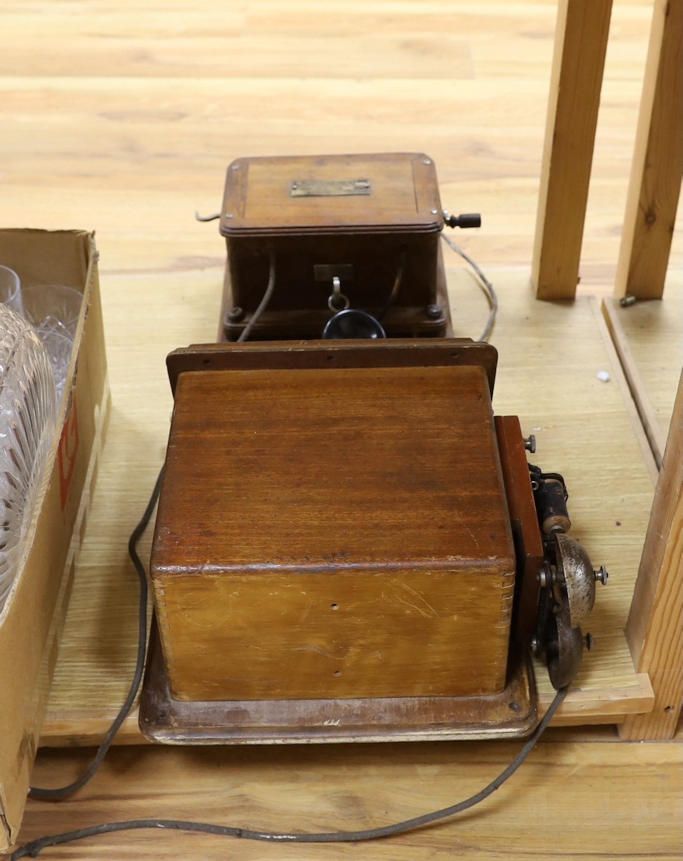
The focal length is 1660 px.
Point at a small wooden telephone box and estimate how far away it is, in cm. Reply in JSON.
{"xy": [333, 244], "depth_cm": 147.3}
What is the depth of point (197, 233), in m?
1.865
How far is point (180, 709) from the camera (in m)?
1.238
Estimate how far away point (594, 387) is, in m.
1.544
